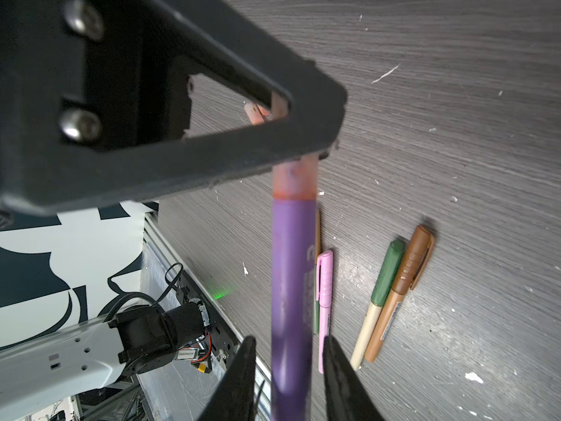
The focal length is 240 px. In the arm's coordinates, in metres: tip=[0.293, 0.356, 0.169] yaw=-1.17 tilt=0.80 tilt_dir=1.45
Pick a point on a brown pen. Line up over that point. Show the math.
Brown pen: pixel (421, 246)
Spot straight below the gripper: (407, 264)
Error right in the image ≈ 0.010 m
Error up in the image ≈ 0.015 m
Image right, in the arm's axes = (cos(yaw), sin(yaw)) = (cos(-1.17), sin(-1.17)) = (0.390, -0.921)
Image up, in the arm's axes = (-sin(yaw), cos(yaw)) = (0.921, 0.390)
Move = error right * image right + error up * image up = 0.010 * (0.390, -0.921) + 0.015 * (0.921, 0.390) = (0.018, -0.003) m
Target = tip + move = (0.293, 0.356) + (0.018, -0.003) = (0.311, 0.353) m
Distance to move = sqrt(0.018^2 + (-0.003)^2) = 0.018 m
Lined up to begin with (within 0.02 m)? 0.018 < 0.02, so yes
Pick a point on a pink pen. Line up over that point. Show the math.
Pink pen: pixel (325, 259)
Spot straight below the gripper: (407, 264)
Error right in the image ≈ -0.080 m
Error up in the image ≈ -0.012 m, after correcting for the viewing angle (in raw pixels, the point is above the landing spot)
Image right, in the arm's axes = (cos(yaw), sin(yaw)) = (cos(-1.17), sin(-1.17)) = (0.390, -0.921)
Image up, in the arm's axes = (-sin(yaw), cos(yaw)) = (0.921, 0.390)
Move = error right * image right + error up * image up = -0.080 * (0.390, -0.921) + (-0.012) * (0.921, 0.390) = (-0.042, 0.069) m
Target = tip + move = (0.293, 0.356) + (-0.042, 0.069) = (0.251, 0.425) m
Distance to move = sqrt((-0.042)^2 + 0.069^2) = 0.081 m
Lined up to begin with (within 0.02 m)? 0.081 >= 0.02, so no
